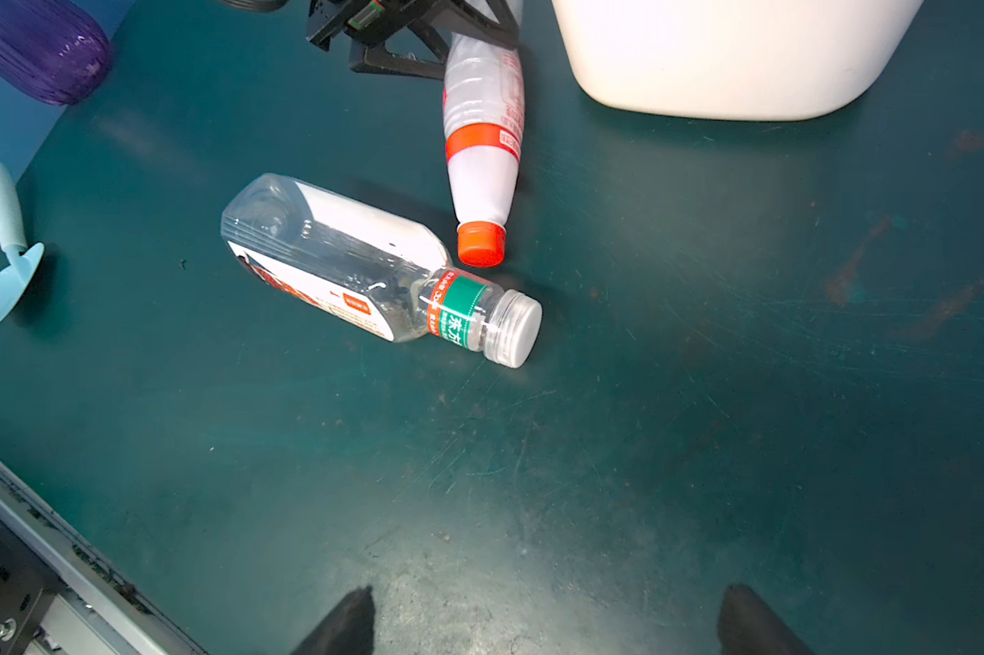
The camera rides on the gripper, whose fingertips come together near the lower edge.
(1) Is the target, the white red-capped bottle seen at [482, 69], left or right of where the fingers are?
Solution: left
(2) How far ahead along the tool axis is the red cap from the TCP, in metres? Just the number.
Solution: 0.230
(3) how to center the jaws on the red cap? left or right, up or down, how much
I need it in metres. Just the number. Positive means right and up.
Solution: (-0.031, 0.019)
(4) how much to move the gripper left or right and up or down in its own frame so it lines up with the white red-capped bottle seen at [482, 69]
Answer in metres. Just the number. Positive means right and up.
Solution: (-0.031, 0.109)
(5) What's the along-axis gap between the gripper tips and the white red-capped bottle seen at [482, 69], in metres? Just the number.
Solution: 0.282
